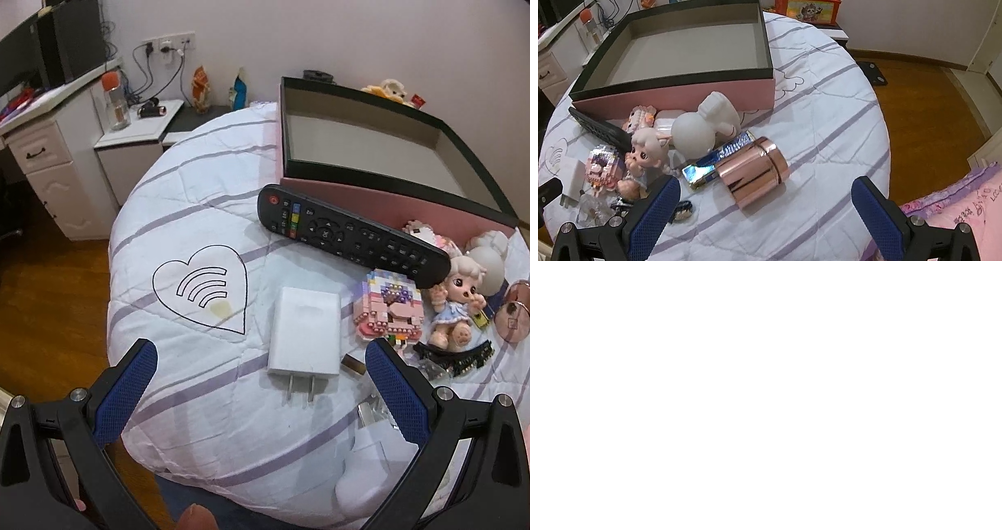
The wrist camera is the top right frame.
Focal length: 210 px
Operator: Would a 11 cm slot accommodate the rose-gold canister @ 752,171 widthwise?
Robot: Yep.
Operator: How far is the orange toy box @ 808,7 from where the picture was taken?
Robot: Around 91.8 cm.
